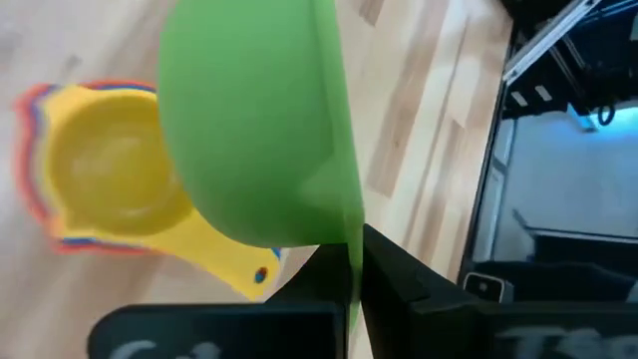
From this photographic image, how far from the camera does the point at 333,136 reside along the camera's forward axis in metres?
0.072

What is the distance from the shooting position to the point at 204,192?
0.088 m

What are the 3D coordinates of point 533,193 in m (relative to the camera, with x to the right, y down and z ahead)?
(0.339, 0.019, 0.512)

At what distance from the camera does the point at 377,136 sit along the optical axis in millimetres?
333

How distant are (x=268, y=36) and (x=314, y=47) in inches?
0.42

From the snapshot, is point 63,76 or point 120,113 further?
point 63,76

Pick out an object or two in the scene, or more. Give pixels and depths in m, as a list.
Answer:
- green measuring cup (260, 119): 0.074 m

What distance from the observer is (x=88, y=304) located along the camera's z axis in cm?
18.5

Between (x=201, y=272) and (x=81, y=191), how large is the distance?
10.1cm

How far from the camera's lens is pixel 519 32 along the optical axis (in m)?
0.497

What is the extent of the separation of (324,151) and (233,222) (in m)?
0.036

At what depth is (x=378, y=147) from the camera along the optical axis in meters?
0.333

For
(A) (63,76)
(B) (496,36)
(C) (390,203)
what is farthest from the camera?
(B) (496,36)

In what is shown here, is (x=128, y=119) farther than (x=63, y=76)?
No

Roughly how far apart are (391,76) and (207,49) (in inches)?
12.05

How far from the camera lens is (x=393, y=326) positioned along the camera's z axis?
0.066m

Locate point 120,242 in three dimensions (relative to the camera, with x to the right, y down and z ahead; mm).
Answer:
(-94, 28, 149)

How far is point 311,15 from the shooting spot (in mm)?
64
